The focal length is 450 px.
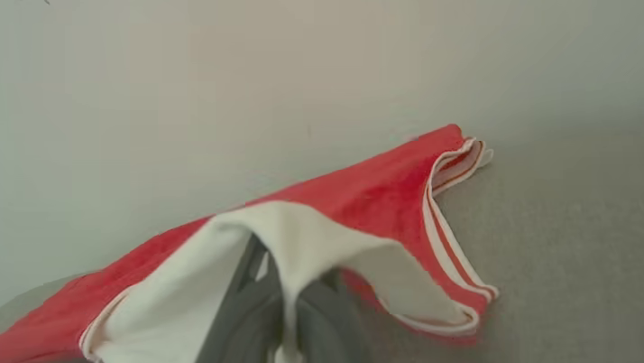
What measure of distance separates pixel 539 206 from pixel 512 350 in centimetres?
9.6

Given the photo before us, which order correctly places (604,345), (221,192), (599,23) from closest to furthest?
(604,345) < (599,23) < (221,192)

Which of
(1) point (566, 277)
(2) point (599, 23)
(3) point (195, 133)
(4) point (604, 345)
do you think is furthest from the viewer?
(3) point (195, 133)

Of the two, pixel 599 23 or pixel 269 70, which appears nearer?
pixel 599 23

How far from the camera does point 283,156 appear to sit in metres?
0.519

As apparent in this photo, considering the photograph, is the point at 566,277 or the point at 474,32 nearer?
the point at 566,277

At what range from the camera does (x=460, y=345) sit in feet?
0.694

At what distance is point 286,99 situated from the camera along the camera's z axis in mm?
468

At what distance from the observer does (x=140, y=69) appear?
483 mm

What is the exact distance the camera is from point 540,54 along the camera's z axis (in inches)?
14.96

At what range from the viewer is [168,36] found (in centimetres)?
44.9

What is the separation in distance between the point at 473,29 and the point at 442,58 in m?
0.035

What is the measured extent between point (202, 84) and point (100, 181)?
258 mm

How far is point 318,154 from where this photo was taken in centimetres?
50.5

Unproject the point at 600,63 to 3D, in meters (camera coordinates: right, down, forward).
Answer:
(0.230, -0.098, 0.374)

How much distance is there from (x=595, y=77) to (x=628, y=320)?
26.7 cm

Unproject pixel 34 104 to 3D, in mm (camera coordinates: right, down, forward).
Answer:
(-374, -100, 554)

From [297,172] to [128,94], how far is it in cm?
21.9

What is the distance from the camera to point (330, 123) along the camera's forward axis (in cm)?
47.4

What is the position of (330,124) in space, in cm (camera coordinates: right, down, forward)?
(0.8, -6.1, 47.5)

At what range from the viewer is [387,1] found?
14.98 inches

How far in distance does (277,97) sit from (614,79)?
0.307 meters

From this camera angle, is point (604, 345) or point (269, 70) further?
point (269, 70)
